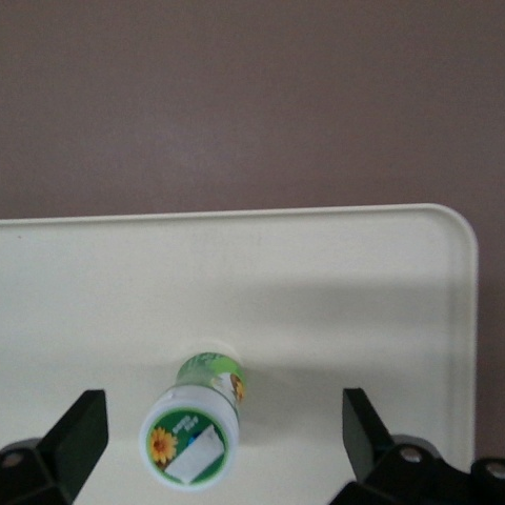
[request] Width of the green gum please. (Unit: cm)
[reply] That'd be about 5.0 centimetres.
[request] How far is the green gum from me, looking through this camera? (Unit: cm)
[reply] Depth: 22.1 centimetres.
[request] Depth estimate for the cream tray, please. (Unit: cm)
[reply] That's 30.5 centimetres.
[request] From the green gum @ [194, 435], how far is the cream tray @ [69, 295]? (Unit: cm)
[reply] The distance is about 15.1 centimetres.
